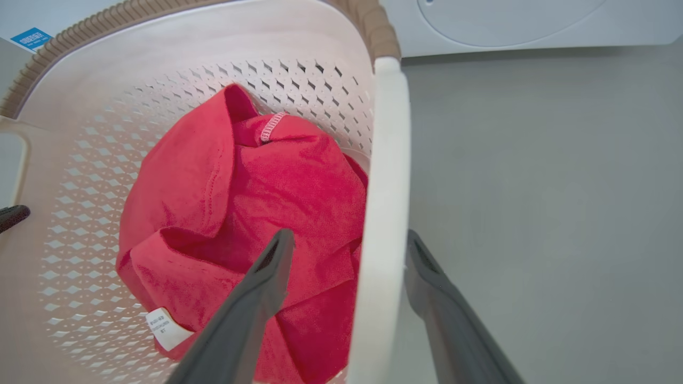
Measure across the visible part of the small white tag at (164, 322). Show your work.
Real span ≈ 2.8 cm
Endpoints: (155, 309), (180, 343)
Span in pixels = sqrt((180 - 155)^2 + (343 - 309)^2) = 42 px
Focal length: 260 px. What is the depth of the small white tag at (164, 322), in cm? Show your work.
Distance from the camera = focal length * real span / span in pixels = 260 * 2.8 / 42 = 17.3 cm
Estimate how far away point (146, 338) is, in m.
0.21
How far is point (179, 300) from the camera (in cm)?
16.5
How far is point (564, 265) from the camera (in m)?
0.18
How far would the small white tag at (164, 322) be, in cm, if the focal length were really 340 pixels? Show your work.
Distance from the camera = focal length * real span / span in pixels = 340 * 2.8 / 42 = 22.7 cm
